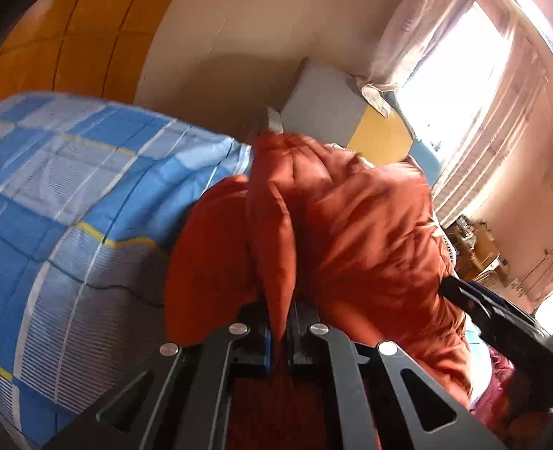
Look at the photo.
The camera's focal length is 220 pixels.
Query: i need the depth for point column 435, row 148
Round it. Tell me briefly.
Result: Looks like 128 centimeters.
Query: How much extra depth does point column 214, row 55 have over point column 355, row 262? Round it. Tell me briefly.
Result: Just about 89 centimeters.
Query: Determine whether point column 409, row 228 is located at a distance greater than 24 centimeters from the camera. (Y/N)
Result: N
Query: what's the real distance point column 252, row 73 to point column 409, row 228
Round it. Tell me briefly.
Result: Best guess: 134 centimeters.
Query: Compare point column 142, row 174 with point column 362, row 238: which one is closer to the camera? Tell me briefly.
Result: Pretty sure it's point column 362, row 238.
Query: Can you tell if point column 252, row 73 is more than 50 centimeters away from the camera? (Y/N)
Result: Y
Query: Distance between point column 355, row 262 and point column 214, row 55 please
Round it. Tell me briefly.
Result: Somewhere around 143 centimeters.
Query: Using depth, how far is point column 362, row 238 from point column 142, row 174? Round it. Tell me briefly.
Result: The distance is about 25 centimeters.
